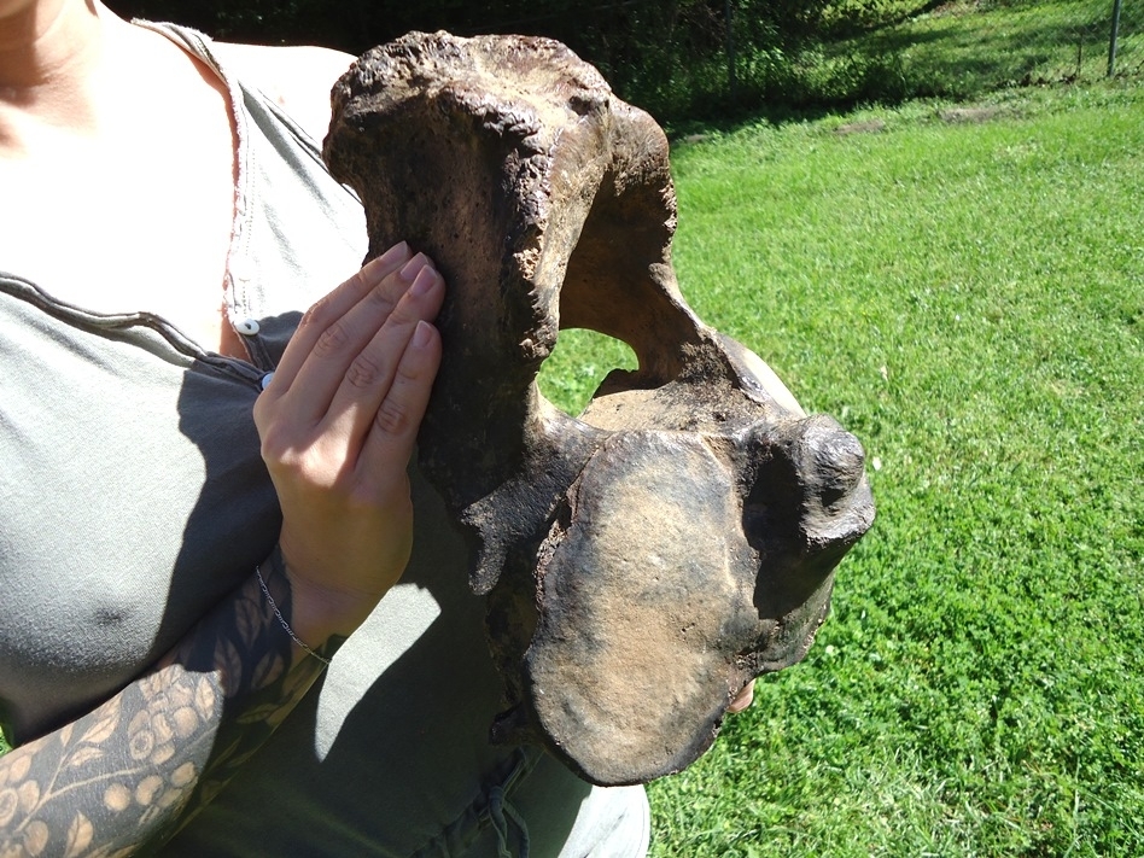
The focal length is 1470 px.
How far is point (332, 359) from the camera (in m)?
0.58
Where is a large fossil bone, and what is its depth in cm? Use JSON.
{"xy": [657, 449], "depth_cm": 63.1}
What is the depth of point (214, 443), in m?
0.63
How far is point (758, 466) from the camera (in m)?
0.64
